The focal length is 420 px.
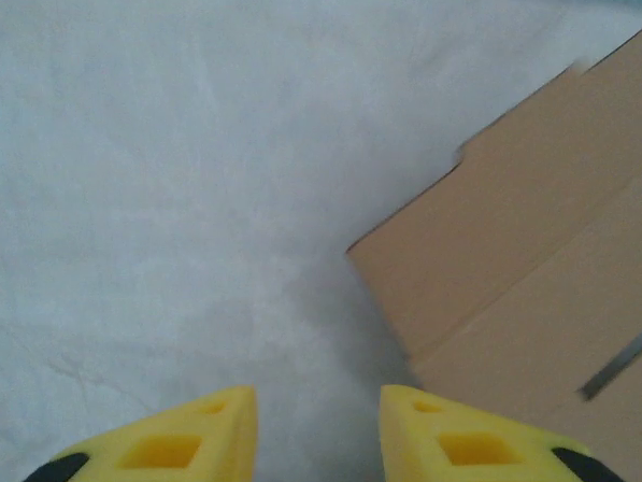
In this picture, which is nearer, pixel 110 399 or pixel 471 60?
pixel 110 399

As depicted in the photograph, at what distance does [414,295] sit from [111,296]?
0.127 meters

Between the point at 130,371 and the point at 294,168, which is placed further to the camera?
the point at 294,168

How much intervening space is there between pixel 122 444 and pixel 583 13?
1.113 feet

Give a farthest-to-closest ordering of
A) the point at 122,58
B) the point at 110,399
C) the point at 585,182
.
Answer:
the point at 122,58, the point at 110,399, the point at 585,182

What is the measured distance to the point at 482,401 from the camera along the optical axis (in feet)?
0.454

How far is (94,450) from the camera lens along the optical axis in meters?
0.063

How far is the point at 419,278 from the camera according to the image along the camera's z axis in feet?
0.443

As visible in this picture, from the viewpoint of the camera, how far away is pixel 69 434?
0.540 feet

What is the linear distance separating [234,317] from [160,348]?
3.4 centimetres

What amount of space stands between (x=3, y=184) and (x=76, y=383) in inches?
3.54

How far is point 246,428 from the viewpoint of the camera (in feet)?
0.259

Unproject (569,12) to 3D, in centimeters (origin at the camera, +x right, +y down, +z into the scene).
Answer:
(15.8, -14.5, 27.1)

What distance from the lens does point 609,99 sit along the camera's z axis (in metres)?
0.141

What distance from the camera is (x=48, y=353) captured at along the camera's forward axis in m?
0.168

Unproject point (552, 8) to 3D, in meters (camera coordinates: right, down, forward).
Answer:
(0.146, -0.147, 0.268)

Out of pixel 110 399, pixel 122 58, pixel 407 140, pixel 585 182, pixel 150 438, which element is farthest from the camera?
pixel 407 140

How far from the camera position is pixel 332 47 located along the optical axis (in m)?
0.226

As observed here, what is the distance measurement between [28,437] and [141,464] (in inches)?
5.31

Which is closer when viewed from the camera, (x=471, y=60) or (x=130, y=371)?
(x=130, y=371)

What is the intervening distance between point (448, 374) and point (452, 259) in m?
0.037

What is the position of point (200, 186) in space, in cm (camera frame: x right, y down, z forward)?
(-5.6, -2.5, 19.6)

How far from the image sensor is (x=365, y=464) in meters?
0.189
